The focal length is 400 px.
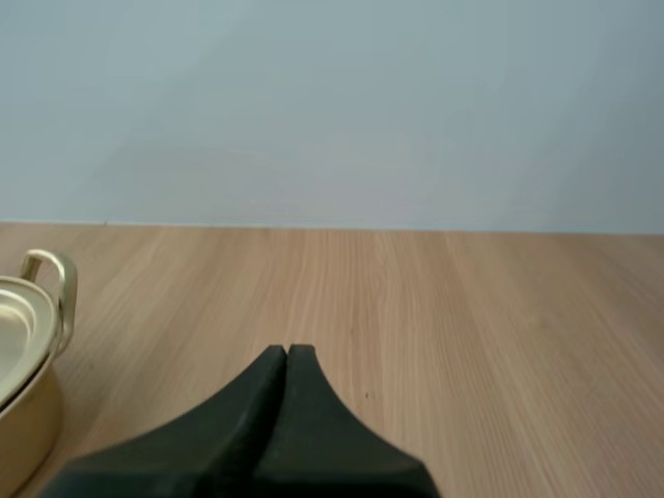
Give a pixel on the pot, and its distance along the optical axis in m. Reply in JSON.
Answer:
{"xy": [30, 354], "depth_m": 0.217}

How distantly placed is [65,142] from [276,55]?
0.265m

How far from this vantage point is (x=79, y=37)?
0.395 m

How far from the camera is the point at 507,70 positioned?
0.394m

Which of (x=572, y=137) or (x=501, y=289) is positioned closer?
(x=501, y=289)

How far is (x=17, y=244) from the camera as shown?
1.523 ft

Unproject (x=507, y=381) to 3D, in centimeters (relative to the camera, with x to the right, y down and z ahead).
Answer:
(12.6, 9.3, 29.0)

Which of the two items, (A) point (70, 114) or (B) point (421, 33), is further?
(A) point (70, 114)

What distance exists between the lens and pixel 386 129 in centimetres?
43.0

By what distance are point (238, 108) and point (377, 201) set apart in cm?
18.5

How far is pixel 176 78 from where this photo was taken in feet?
1.350

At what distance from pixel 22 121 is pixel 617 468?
618 mm

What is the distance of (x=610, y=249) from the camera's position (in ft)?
1.472

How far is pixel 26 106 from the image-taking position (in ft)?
1.422

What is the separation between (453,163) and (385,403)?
283mm

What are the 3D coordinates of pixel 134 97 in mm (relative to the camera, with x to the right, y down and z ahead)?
(-213, -166, 424)

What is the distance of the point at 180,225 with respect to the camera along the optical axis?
0.501 meters

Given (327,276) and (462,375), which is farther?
(327,276)
